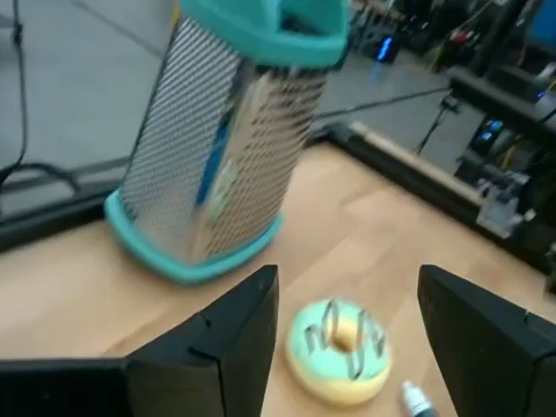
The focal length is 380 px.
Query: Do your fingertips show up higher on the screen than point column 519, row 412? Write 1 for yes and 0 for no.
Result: 1
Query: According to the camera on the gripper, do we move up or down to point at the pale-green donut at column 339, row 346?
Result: down
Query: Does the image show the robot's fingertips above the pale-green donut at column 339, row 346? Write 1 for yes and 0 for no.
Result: 1
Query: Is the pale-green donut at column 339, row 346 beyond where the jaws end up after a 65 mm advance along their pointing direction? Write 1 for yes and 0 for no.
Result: 1
